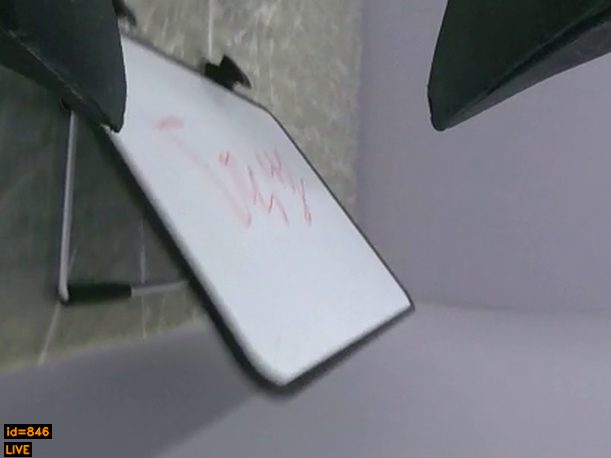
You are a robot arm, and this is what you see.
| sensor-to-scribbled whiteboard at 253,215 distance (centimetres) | 28.7 |
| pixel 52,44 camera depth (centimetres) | 8.7 |
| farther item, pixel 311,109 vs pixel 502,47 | pixel 311,109 |
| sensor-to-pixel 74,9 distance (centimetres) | 9.8 |
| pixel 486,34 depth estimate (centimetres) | 11.1 |
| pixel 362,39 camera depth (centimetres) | 91.3 |
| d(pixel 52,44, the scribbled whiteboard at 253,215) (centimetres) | 20.2 |
